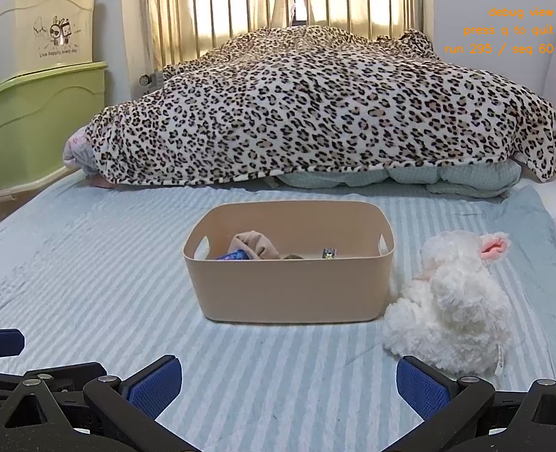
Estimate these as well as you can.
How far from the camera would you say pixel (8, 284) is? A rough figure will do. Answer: 24 inches.
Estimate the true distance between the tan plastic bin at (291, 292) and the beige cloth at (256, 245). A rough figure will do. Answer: 6 inches.
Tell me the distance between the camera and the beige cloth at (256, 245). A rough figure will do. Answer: 23 inches.
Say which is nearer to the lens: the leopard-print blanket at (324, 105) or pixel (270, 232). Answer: Pixel (270, 232).
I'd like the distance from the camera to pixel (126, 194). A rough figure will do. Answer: 40 inches.
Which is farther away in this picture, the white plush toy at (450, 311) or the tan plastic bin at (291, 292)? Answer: The tan plastic bin.
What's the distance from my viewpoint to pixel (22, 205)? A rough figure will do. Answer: 44 inches.
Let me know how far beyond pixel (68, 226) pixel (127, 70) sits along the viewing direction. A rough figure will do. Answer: 27 inches.
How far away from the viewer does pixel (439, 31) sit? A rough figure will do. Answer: 47 inches.
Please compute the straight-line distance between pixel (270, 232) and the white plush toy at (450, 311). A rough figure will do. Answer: 14 inches.
